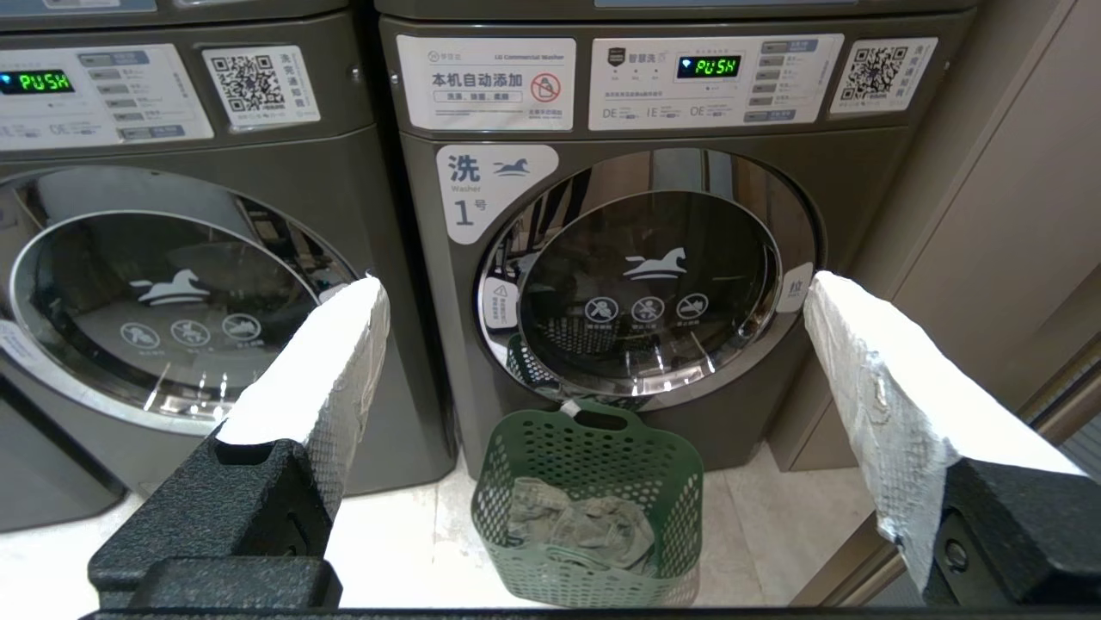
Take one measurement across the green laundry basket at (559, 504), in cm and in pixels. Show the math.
Real span ≈ 40.6 cm
Opposite edges: (472, 503), (701, 506)
Apparent span = √((701 - 472)² + (506 - 503)²) = 229 px
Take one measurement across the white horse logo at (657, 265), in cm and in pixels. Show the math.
Real span ≈ 8.3 cm
Opposite edges: (623, 272), (677, 262)
Apparent span = √((677 - 623)² + (272 - 262)²) = 55 px
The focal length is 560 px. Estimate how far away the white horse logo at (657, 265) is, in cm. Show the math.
Depth = focal length × real span / apparent span = 560 × 8.3 / 55 = 84.5 cm
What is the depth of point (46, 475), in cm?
109.4
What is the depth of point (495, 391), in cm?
102.5
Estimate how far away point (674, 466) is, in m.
1.077
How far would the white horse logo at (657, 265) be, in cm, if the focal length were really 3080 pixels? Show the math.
Depth = focal length × real span / apparent span = 3080 × 8.3 / 55 = 464.8 cm
